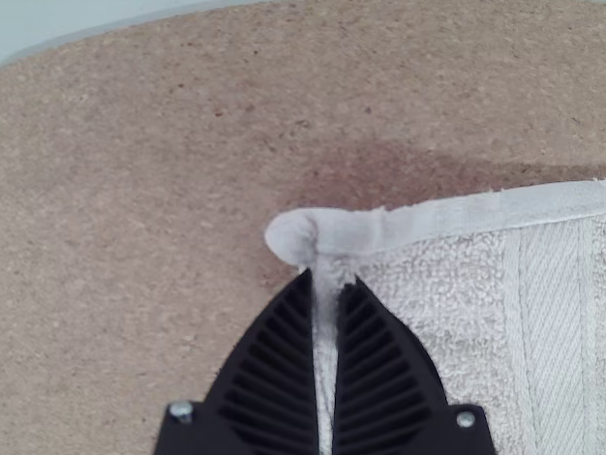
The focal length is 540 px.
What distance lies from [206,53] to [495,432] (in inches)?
4.88

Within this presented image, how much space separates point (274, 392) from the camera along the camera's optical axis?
10.9 centimetres

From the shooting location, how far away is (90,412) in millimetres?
127

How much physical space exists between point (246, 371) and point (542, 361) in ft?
0.256

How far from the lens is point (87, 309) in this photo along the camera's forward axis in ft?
0.408

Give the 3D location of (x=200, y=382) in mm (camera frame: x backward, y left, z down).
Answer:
(-126, 26, 38)

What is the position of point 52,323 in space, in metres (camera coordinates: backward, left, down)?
(-0.125, 0.067, 0.025)

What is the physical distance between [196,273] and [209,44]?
0.055m

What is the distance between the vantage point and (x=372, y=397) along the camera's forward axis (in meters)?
0.106

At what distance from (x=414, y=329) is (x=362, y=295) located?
16 millimetres

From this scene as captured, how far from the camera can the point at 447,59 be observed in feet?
0.394

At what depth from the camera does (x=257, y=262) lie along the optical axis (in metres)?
0.123

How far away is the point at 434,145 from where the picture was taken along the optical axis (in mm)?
122

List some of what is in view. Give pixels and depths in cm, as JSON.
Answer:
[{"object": "towel", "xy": [431, 276], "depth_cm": 12.5}]

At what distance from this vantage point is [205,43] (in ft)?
0.393
